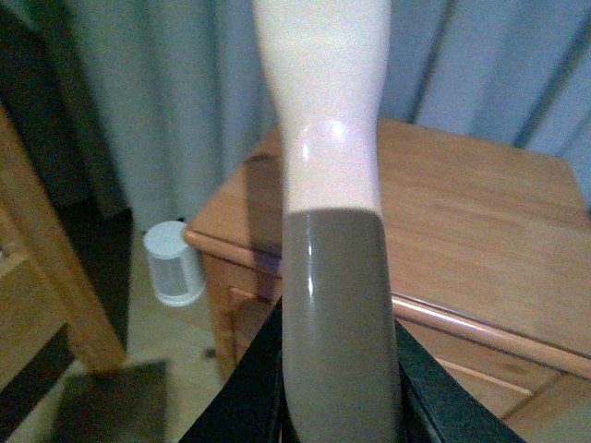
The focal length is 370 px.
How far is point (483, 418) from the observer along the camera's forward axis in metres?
0.060

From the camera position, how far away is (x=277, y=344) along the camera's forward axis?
3.06 inches

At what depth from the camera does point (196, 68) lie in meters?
0.662

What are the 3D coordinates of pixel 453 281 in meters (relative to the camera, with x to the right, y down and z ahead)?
(0.162, 0.057, 0.374)

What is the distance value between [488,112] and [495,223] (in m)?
0.243

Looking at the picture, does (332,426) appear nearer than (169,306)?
Yes

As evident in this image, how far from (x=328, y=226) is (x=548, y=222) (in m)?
0.493

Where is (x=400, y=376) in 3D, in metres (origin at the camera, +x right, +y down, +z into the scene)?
(0.020, 0.029, 0.071)

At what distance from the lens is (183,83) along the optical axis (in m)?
0.677

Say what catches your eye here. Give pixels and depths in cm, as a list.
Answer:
- brush handle (323, 138): 8.5 cm

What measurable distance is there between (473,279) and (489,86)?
35.4 centimetres

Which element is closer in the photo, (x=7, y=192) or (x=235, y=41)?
(x=7, y=192)

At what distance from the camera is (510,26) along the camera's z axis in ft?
1.658

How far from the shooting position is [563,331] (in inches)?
13.43

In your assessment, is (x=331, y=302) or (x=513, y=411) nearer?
(x=331, y=302)

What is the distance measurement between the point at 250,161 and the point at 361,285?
46.6 cm

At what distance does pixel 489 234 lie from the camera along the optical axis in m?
0.433

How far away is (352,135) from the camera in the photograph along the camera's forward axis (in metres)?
0.086
